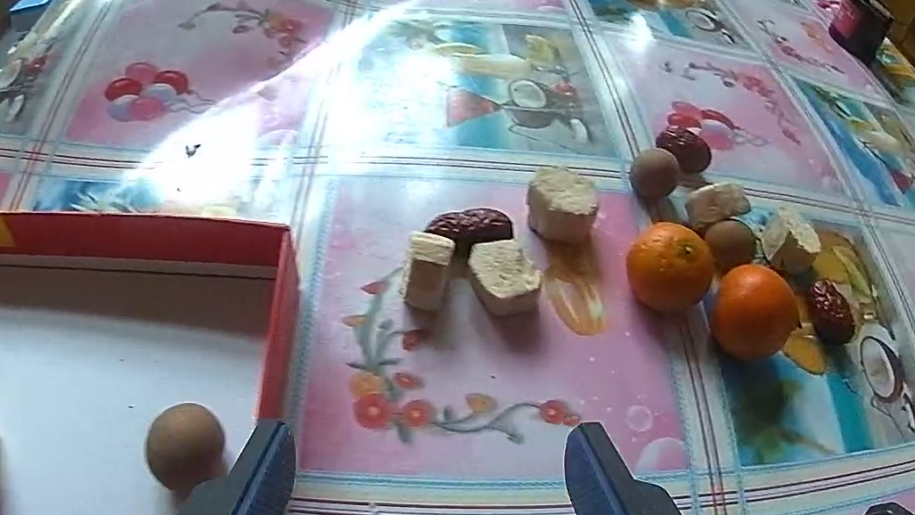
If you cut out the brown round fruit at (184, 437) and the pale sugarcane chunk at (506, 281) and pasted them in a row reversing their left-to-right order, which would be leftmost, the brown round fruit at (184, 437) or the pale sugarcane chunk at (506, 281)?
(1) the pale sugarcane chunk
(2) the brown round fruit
1

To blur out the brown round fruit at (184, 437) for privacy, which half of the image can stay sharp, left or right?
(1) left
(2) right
2

